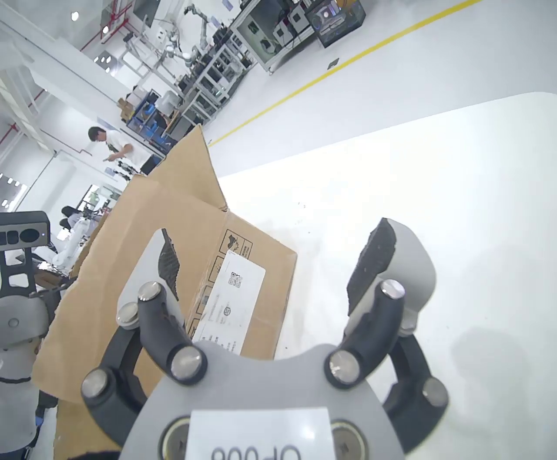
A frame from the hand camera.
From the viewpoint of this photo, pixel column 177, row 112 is two hundred inches away.
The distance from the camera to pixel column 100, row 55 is two hundred six inches.
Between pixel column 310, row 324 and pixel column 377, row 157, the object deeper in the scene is pixel column 377, row 157.
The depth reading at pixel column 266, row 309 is twelve inches.
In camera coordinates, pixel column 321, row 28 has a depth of eighty-five inches.
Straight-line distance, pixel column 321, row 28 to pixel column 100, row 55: two hundred fifty-two inches.
